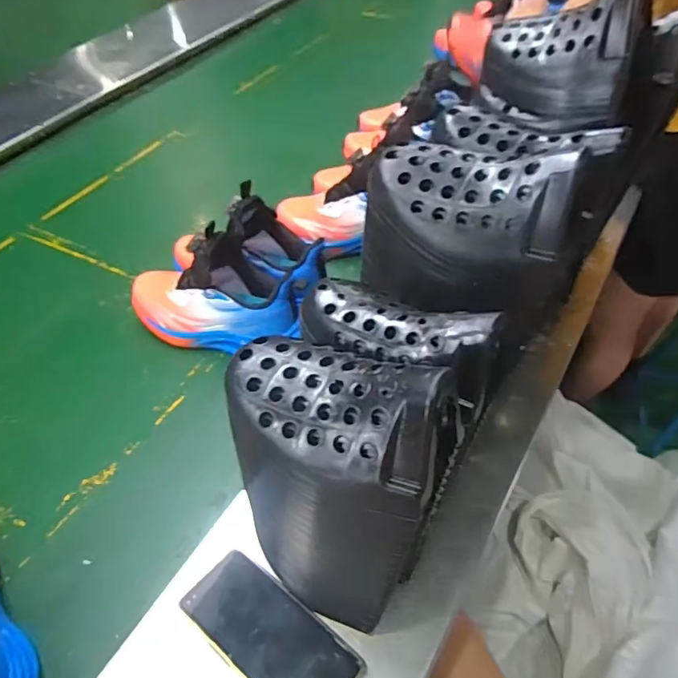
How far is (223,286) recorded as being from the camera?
2.217ft

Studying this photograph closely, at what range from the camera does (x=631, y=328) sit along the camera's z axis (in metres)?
1.145

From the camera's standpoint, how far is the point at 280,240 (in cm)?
71.7

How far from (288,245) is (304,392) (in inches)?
18.13

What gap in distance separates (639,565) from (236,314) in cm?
75.7

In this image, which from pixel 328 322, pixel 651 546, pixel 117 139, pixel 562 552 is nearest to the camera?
pixel 328 322

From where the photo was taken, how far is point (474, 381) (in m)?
0.313

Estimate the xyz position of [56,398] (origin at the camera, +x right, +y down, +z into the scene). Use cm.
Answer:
(-35.4, 8.2, 63.1)

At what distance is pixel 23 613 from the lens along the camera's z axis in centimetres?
43.3

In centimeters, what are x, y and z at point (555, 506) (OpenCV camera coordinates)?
(36.5, 28.7, 81.3)

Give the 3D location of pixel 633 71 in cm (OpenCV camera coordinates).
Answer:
(25.4, -22.0, 49.1)

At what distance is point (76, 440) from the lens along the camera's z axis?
0.589 m

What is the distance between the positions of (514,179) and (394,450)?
8.59 inches

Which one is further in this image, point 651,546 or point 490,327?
point 651,546

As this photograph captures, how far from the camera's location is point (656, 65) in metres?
0.511

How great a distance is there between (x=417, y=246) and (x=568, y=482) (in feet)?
2.385

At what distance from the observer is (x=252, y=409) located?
296 millimetres

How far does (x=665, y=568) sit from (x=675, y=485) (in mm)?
230

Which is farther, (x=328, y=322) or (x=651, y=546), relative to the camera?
(x=651, y=546)

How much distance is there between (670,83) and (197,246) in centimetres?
49.1

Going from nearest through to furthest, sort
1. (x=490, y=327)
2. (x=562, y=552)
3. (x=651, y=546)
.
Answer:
(x=490, y=327) → (x=562, y=552) → (x=651, y=546)

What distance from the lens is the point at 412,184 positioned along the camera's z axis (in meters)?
0.400

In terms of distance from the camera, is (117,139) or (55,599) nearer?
(55,599)
